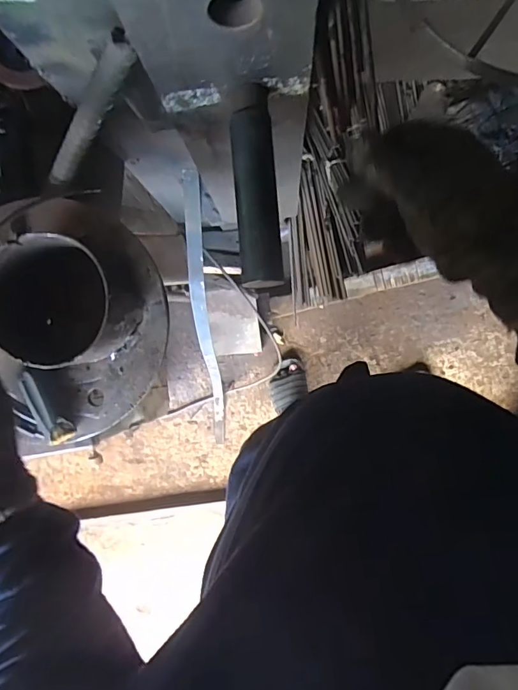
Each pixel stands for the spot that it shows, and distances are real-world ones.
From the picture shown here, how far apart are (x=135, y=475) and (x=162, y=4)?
49.04 inches

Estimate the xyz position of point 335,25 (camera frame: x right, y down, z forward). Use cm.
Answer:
(5.5, -22.8, 32.5)

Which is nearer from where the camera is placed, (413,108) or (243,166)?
(243,166)

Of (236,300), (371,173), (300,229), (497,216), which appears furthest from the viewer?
(236,300)

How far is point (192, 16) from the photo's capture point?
28.2 centimetres

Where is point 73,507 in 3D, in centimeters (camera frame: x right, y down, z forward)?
(-54.4, 47.5, 133.4)

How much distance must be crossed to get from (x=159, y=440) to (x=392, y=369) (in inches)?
27.19

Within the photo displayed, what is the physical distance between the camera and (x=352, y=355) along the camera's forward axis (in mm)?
1277

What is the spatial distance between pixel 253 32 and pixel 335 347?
1.027m

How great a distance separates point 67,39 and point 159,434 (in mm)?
1055

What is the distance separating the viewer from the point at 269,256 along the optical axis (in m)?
0.365

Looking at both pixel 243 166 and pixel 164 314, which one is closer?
pixel 243 166

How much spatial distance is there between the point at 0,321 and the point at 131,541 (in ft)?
3.739

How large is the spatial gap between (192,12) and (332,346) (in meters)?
1.050

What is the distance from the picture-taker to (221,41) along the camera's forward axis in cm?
30.7

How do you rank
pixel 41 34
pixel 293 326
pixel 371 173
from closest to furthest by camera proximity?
pixel 371 173
pixel 41 34
pixel 293 326

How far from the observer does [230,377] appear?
1.299 meters

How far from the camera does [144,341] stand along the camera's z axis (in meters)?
0.453

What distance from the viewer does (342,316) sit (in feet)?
4.182

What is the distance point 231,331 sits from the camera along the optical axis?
3.740ft

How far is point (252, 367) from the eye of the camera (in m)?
1.296

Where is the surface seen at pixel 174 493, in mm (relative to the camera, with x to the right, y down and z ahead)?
(-244, 427, 1315)

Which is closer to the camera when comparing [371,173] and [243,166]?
[371,173]
